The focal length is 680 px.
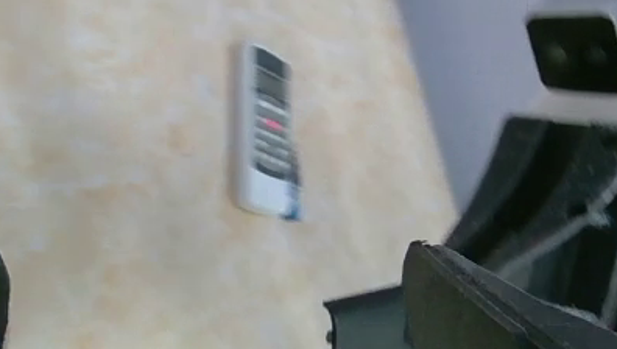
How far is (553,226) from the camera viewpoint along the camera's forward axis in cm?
27.0

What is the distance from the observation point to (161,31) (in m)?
0.47

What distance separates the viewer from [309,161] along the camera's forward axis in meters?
0.59

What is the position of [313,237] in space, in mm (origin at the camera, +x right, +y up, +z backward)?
(2, -53, -574)

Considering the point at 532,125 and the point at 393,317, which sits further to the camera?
the point at 532,125

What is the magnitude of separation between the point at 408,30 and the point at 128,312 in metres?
0.54

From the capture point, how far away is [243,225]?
1.645 feet

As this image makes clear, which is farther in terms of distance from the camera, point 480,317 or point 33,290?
point 33,290

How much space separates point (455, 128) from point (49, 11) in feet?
1.86

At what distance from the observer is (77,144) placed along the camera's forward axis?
1.273 ft

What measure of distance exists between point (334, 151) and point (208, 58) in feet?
0.56

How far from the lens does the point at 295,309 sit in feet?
1.75

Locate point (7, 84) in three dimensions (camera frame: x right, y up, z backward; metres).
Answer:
(-0.167, 0.050, -0.354)

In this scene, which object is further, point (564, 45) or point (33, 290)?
point (33, 290)

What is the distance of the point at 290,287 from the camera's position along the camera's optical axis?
53.6 centimetres

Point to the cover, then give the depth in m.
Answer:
[362,348], 0.217 m

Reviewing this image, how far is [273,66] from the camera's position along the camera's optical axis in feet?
1.77

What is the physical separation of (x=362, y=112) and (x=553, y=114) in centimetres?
36.4

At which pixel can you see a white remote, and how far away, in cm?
(265, 130), 51.7 cm
